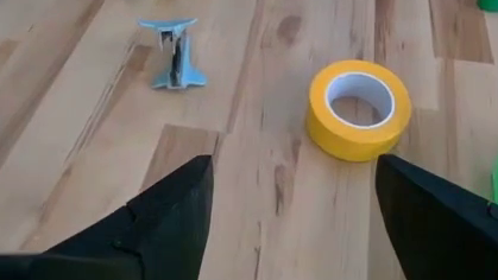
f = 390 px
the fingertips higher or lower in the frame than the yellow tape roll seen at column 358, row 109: Lower
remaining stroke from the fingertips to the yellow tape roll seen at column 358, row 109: 0.146 m
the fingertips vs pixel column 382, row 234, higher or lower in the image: Higher
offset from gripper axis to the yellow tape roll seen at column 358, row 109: Right by 0.052 m, down by 0.040 m
